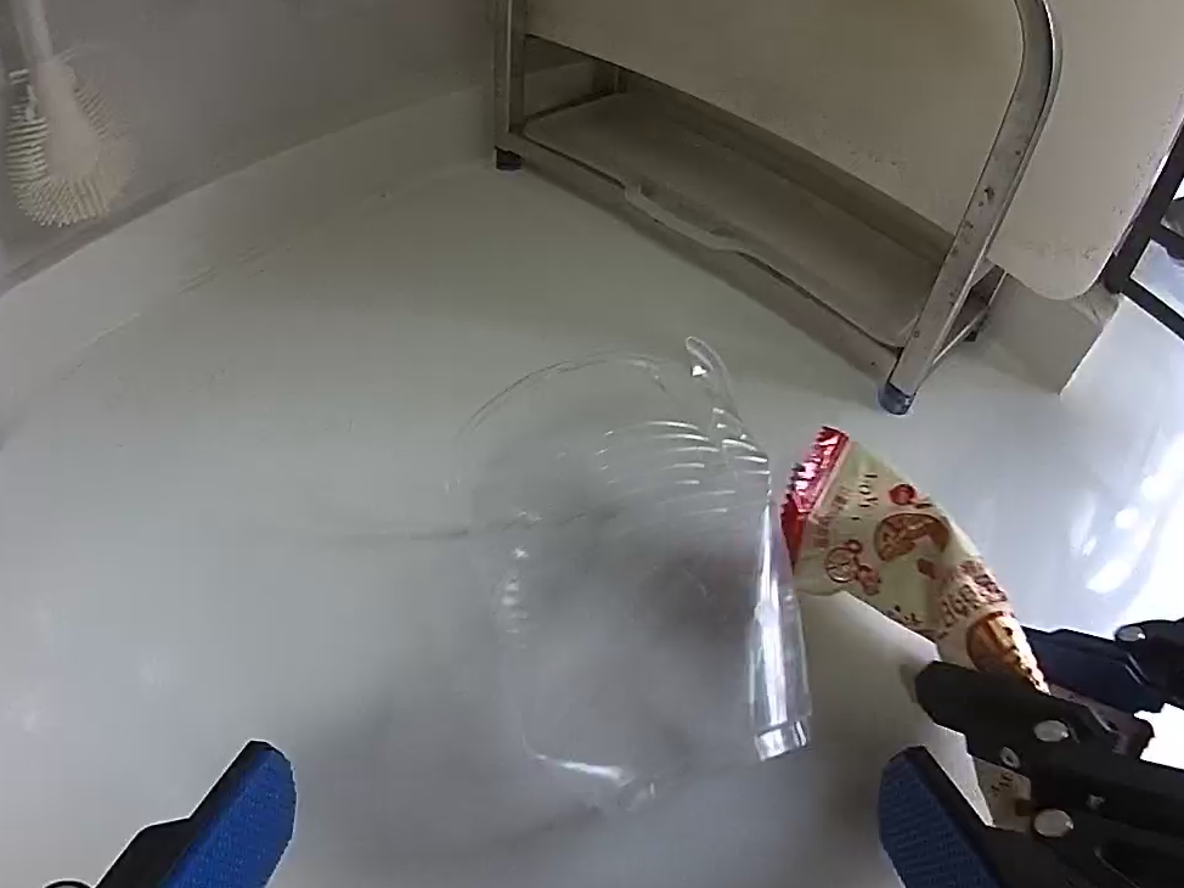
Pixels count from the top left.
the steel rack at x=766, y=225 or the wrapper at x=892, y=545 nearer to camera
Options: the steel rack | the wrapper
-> the wrapper
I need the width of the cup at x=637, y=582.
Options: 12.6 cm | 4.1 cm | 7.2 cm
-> 7.2 cm
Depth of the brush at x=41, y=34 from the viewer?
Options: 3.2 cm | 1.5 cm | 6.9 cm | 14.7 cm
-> 14.7 cm
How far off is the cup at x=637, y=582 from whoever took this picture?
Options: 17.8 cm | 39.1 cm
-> 17.8 cm
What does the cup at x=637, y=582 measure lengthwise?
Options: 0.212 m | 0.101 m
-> 0.101 m
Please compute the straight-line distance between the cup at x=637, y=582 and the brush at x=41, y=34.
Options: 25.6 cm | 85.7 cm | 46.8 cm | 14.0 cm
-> 25.6 cm
